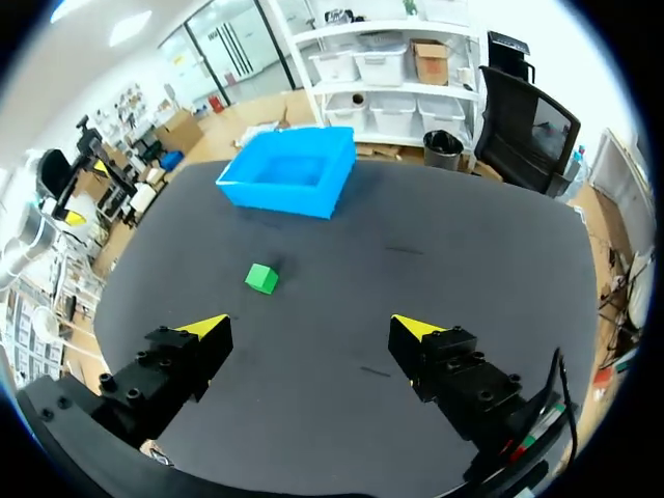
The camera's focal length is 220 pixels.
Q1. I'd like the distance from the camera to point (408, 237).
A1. 28.7 centimetres or so.

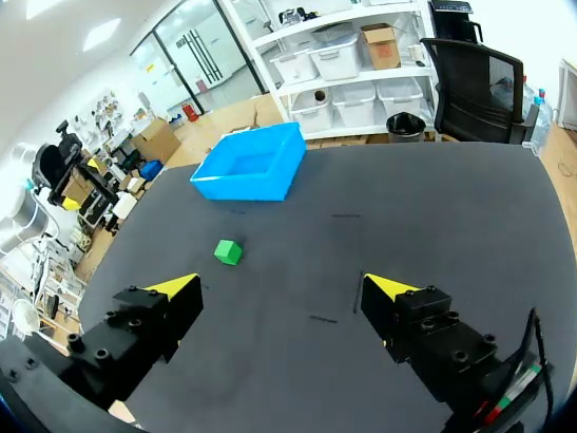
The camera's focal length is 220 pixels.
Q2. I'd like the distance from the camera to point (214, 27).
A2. 241.0 centimetres or so.

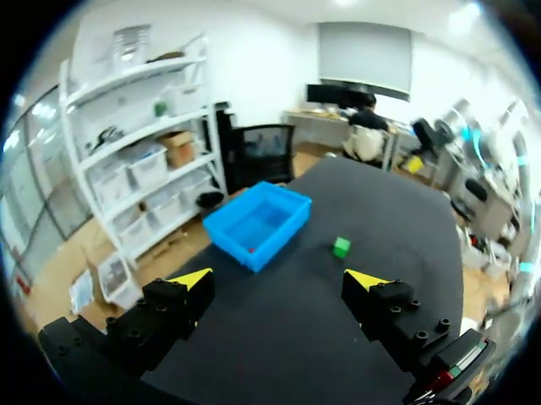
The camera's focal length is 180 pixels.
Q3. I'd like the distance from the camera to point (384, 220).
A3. 48.5 centimetres or so.

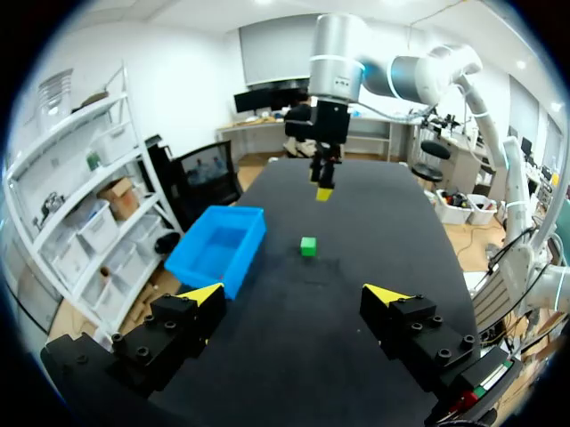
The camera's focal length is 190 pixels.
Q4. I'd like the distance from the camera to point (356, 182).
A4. 69.2 centimetres or so.

